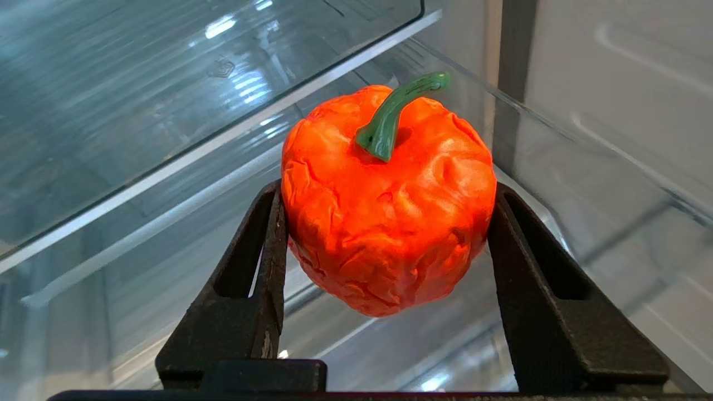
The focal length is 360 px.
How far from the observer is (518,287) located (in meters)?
0.087

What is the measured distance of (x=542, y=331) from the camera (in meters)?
0.076

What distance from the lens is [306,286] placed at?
1.137 ft

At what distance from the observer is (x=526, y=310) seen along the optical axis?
0.274ft
